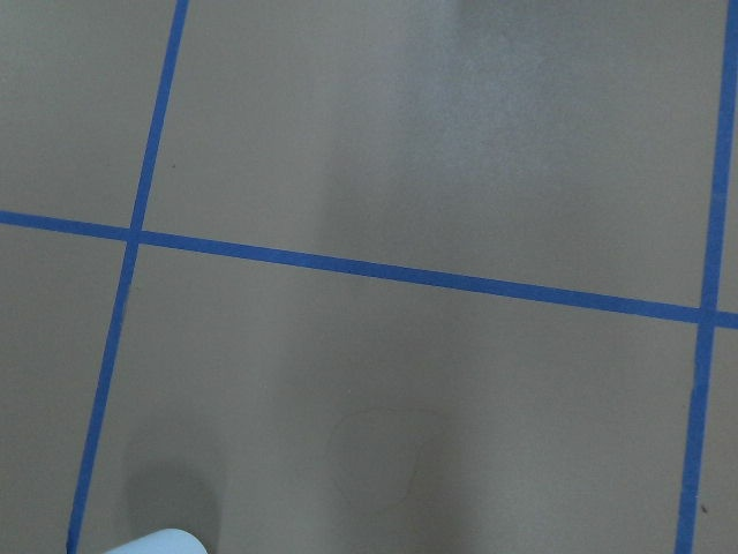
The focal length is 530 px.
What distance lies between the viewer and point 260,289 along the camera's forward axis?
358mm

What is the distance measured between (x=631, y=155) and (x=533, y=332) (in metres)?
0.127

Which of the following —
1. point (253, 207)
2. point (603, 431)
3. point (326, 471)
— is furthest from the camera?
point (253, 207)

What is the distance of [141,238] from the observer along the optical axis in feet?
1.228

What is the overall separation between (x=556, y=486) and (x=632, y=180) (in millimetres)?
193

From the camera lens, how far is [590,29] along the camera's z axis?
13.51 inches

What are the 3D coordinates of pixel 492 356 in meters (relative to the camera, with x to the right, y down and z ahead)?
(0.077, 0.051, 0.332)

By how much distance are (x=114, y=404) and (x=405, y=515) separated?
209mm

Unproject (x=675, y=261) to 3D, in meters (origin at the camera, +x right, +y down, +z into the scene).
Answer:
(0.186, -0.008, 0.322)

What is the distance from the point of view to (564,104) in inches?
13.43

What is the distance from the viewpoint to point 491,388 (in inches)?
13.01

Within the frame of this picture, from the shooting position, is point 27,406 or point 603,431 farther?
point 27,406

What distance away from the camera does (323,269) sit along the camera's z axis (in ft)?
1.159

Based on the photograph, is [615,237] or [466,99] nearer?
[615,237]

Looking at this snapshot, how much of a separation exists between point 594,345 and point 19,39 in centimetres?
47.0

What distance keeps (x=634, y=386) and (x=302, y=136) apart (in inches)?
10.42

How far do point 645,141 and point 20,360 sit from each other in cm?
44.7

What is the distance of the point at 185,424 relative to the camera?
0.356 m

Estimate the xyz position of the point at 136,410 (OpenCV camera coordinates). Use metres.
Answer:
(-0.158, 0.092, 0.362)

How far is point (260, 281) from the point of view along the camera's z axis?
14.12 inches

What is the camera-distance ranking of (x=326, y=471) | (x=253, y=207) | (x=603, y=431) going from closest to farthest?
(x=603, y=431)
(x=326, y=471)
(x=253, y=207)

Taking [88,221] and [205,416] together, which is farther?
[88,221]

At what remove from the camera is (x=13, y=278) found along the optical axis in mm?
385
